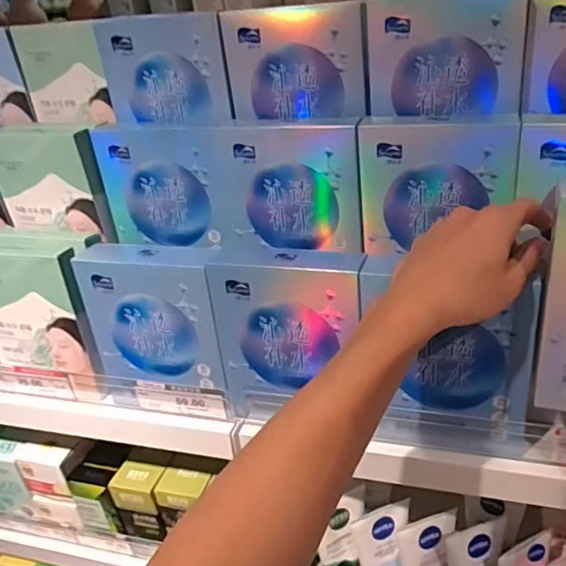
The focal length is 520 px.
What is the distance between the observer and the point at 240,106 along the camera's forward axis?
21.52 inches

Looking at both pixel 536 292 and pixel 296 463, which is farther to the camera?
pixel 536 292

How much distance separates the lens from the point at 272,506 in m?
0.298

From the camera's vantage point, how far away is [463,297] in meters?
0.336

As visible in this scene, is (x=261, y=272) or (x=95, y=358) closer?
(x=261, y=272)

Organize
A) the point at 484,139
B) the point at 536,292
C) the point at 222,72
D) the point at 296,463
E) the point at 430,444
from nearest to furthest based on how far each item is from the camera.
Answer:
the point at 296,463, the point at 536,292, the point at 484,139, the point at 430,444, the point at 222,72

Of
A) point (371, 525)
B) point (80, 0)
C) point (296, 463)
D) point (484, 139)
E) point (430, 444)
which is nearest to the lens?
point (296, 463)

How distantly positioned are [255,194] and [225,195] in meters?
0.038

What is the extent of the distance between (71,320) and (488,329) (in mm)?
421

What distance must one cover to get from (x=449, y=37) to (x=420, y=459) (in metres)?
0.386

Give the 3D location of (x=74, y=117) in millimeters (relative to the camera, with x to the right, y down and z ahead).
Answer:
(-246, -199, 647)

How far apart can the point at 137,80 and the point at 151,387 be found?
328mm

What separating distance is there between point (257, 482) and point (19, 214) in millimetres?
475

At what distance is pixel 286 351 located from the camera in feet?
1.599

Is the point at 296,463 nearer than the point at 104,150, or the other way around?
the point at 296,463

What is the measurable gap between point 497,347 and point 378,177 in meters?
0.186

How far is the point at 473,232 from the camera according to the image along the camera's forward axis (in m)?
0.350

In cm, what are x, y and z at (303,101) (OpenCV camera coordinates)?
(2.2, -18.5, 52.0)

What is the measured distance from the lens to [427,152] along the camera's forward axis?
1.466 ft

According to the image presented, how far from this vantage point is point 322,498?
0.307m

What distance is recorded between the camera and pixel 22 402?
66.2cm

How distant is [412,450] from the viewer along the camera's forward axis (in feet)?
1.556

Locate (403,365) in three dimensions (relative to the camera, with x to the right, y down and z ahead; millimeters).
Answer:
(79, 53, 331)
